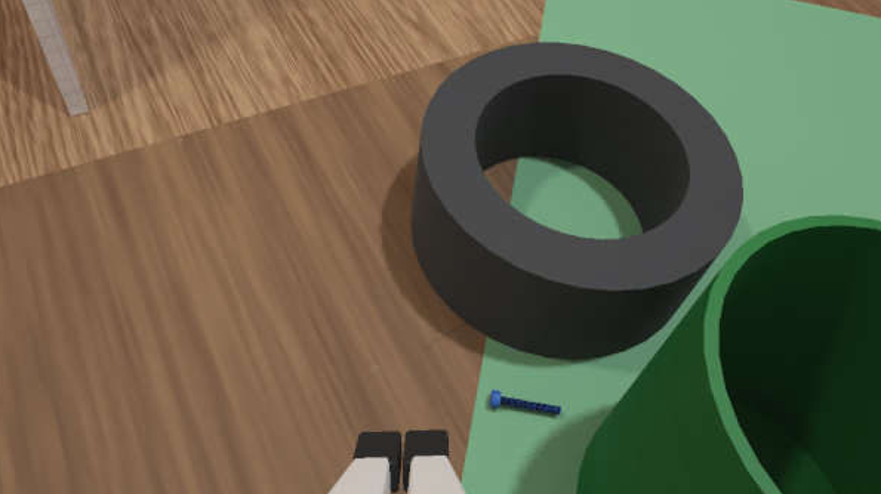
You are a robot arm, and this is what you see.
how far till the fingertips are even with the mug
A rough figure will do.
0.06 m
Which is closer, the roll of tape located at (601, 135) or the bolt, to the gripper fingertips?
the bolt
Which way should the end effector shift to line up with the mug, left or right?
right
